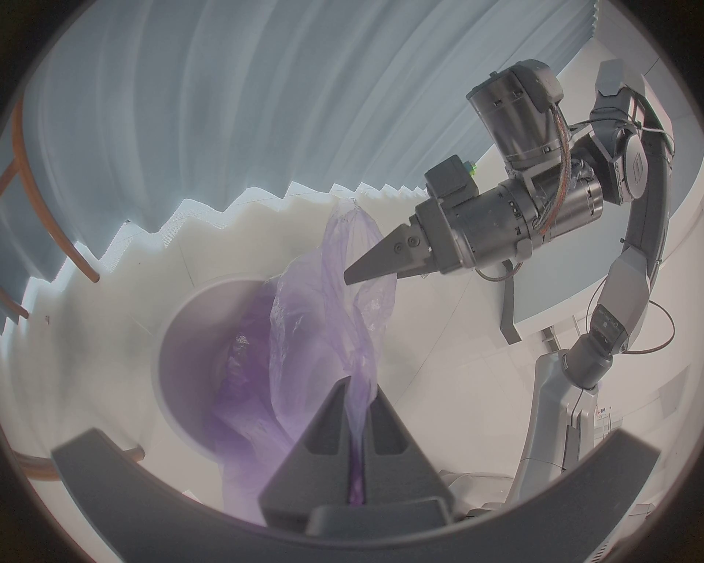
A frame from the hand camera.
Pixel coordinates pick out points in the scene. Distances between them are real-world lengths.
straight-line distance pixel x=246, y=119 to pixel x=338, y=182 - 49cm
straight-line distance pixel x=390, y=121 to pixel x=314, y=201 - 45cm
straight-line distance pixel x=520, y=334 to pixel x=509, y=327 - 9cm
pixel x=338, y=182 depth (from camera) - 79cm
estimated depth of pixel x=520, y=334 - 89cm
